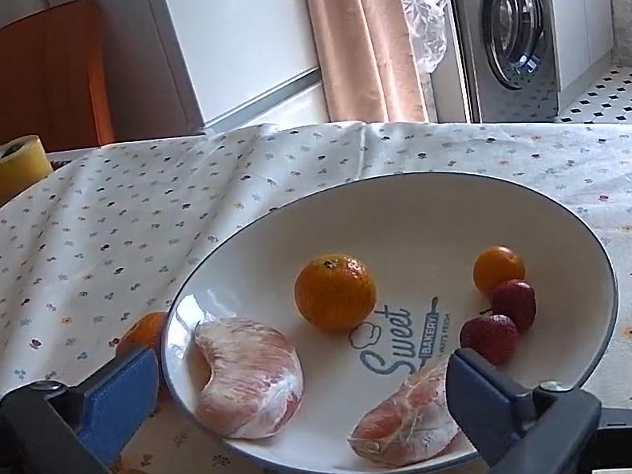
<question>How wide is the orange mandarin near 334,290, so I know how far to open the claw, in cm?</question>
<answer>3.9 centimeters.</answer>
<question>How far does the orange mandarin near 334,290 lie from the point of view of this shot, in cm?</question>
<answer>28.0 centimeters.</answer>
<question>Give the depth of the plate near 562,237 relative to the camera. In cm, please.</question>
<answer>26.9 centimeters.</answer>
